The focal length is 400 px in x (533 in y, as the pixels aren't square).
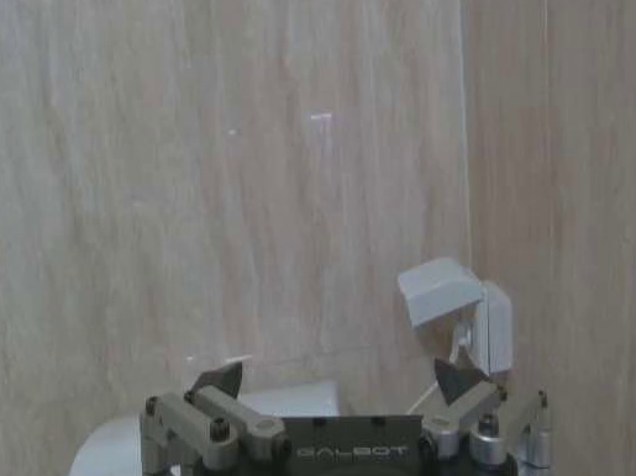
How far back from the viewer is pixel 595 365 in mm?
419

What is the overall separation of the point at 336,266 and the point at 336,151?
0.519ft

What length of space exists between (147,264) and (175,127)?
194 millimetres

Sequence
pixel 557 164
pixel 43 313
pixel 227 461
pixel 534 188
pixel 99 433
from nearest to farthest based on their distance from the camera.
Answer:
pixel 227 461, pixel 557 164, pixel 534 188, pixel 99 433, pixel 43 313

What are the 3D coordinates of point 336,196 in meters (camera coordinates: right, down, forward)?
(0.032, -0.057, 0.725)

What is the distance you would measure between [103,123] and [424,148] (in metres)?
0.563

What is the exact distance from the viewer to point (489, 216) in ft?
2.121

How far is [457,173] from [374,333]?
0.269 meters

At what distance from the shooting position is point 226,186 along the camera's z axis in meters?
0.717

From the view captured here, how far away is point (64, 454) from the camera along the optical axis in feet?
2.548

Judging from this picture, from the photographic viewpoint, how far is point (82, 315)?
0.743 metres

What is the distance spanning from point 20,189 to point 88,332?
0.729 feet

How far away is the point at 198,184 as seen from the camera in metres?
0.716

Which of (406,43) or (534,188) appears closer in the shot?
(534,188)

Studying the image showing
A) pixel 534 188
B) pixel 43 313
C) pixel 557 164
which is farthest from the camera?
pixel 43 313

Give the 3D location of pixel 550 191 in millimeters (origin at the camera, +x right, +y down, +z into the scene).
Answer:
(279, -42, 478)

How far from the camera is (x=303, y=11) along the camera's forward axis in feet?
2.245

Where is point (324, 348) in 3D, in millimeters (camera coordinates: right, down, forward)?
(11, 156, 760)

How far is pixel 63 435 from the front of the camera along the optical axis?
0.773 m

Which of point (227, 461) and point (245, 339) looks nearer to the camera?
point (227, 461)

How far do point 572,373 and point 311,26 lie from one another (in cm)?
54.7

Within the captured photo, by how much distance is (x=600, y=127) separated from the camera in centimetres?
38.8

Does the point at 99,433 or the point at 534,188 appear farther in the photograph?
the point at 99,433
